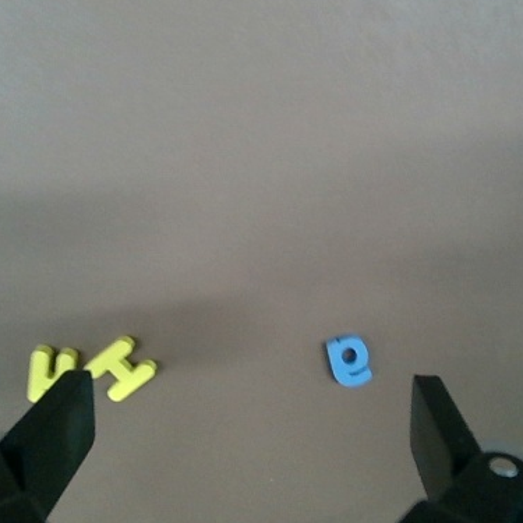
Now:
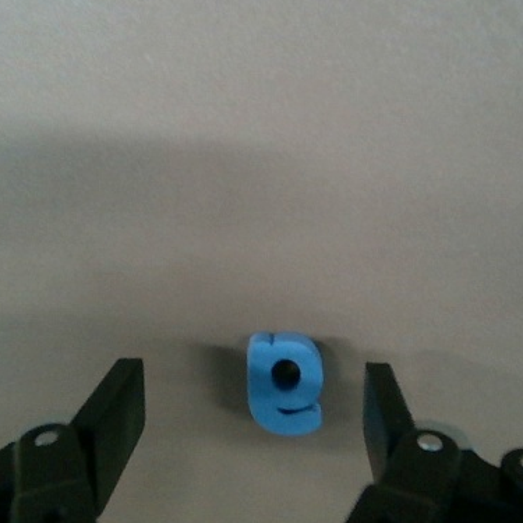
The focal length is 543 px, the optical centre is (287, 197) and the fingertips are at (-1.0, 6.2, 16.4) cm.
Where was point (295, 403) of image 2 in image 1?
[357, 368]
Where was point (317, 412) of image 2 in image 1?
[368, 371]
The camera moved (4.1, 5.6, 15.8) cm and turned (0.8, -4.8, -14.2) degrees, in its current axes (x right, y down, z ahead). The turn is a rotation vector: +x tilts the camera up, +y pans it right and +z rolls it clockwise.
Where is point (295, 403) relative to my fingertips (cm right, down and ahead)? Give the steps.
Same point in image 1: (357, 368)
Lens distortion: small
Corrected for the turn = (357, 368) rotated by (-0.8, 4.8, 14.2) degrees = (358, 396)
Disparity in x = 358 - 295 = 63 px
Pixels from centre = 358 - 287 = 71 px
Depth = (focal length * move right - pixels from centre * move ahead) / disparity = (543 * 4.1 - 71 * 15.8) / 63 = (2226.3 - 1121.8) / 63 = 1104.5 / 63 = 17.5 cm
Right of the camera = (x - centre x) * depth / focal length = (295 - 287) * 17.5 / 543 = 0.3 cm
Down from the camera = (y - centre y) * depth / focal length = (403 - 197) * 17.5 / 543 = 6.6 cm
From the fingertips = (right, down, depth) - fingertips = (0.3, 6.6, 17.5) - (-1.0, 6.2, 16.4) = (1.3, 0.4, 1.1) cm
Between the fingers? maybe
